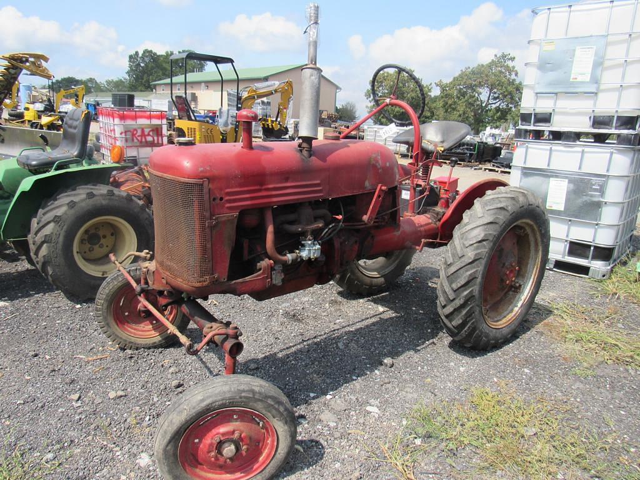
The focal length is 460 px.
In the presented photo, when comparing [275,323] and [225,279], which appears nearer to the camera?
[225,279]

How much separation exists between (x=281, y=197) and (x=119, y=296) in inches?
54.0

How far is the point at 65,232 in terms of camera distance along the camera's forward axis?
3.66 meters

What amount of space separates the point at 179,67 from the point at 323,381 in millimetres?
84492

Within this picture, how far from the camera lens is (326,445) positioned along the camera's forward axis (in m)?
2.34

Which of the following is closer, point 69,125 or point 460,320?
point 460,320

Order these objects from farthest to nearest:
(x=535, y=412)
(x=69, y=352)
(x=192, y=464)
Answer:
(x=69, y=352) > (x=535, y=412) > (x=192, y=464)

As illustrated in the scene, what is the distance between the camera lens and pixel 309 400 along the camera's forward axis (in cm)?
267

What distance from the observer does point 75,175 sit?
4.18m

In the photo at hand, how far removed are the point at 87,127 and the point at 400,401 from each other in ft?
13.9

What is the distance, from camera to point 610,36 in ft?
14.5

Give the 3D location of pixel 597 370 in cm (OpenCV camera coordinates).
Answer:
(188, 88, 310)

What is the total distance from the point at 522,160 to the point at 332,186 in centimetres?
332

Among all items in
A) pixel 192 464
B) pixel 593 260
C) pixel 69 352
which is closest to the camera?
pixel 192 464

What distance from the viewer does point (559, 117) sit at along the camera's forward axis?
484cm

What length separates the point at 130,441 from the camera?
229cm

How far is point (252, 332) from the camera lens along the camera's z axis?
3398 millimetres

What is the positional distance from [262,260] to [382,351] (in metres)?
1.25

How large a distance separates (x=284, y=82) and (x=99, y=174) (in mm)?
9180

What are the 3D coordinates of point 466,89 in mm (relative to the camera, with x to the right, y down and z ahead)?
(11808, -12110, 36812)

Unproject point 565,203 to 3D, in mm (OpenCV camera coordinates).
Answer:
(2624, -390, 4875)

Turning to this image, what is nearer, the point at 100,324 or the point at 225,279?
the point at 225,279

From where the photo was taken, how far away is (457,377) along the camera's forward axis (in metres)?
2.95
